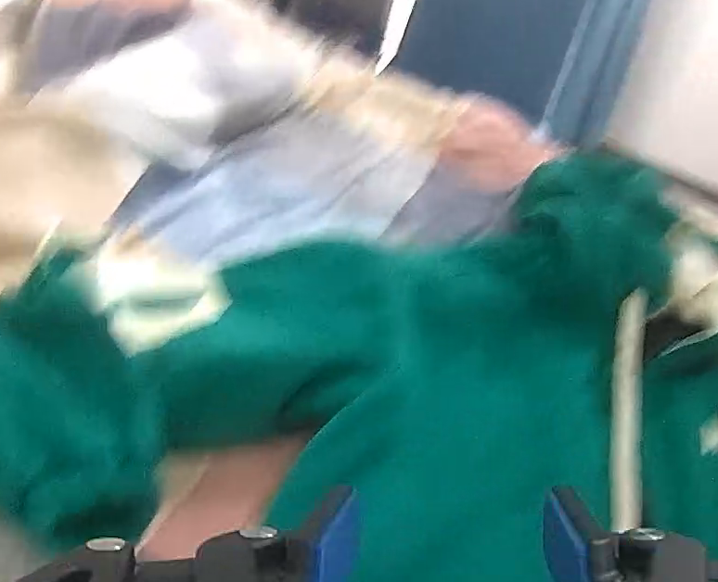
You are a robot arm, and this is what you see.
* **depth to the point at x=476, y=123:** 92.5 centimeters
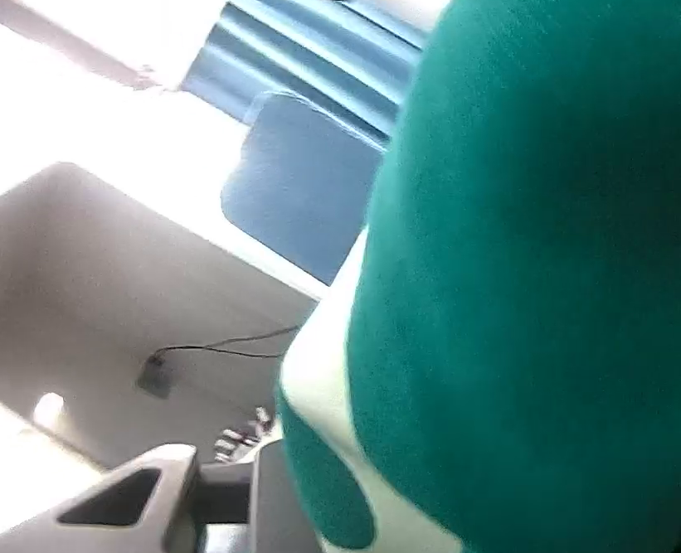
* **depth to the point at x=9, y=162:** 143.0 centimeters
